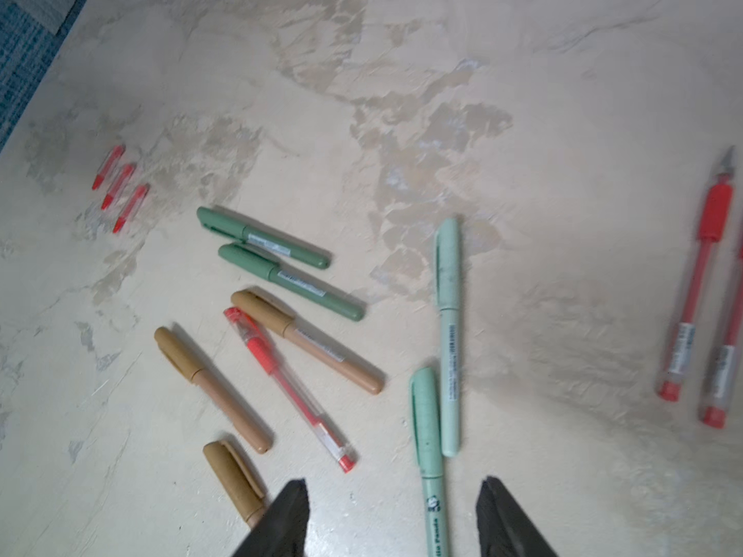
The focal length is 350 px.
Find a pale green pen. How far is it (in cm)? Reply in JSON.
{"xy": [448, 237], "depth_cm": 22.5}
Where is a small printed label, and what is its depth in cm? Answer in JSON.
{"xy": [294, 279], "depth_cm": 25.7}
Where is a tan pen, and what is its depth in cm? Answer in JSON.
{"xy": [180, 357], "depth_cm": 27.0}
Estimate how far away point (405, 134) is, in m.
0.270
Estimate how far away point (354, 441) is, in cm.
22.5
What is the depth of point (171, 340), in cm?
27.9
